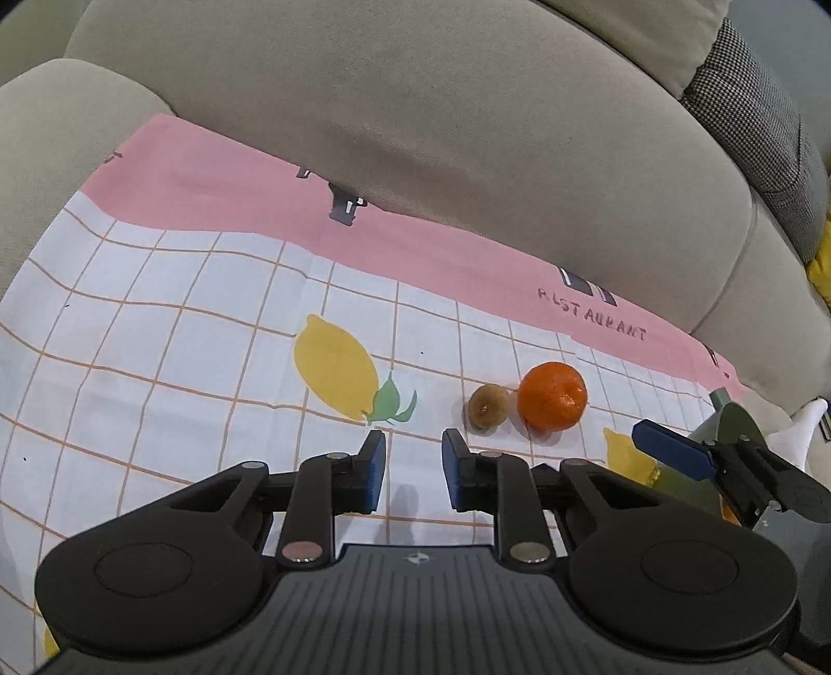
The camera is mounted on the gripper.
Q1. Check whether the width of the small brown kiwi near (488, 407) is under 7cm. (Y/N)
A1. Y

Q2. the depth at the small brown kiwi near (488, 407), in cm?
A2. Maybe 22.6cm.

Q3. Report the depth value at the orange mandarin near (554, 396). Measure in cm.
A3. Somewhere near 23.2cm.

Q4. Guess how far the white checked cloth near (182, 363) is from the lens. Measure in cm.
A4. Close to 18.5cm.

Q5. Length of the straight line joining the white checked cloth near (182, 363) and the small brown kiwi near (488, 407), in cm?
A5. Approximately 17.8cm.

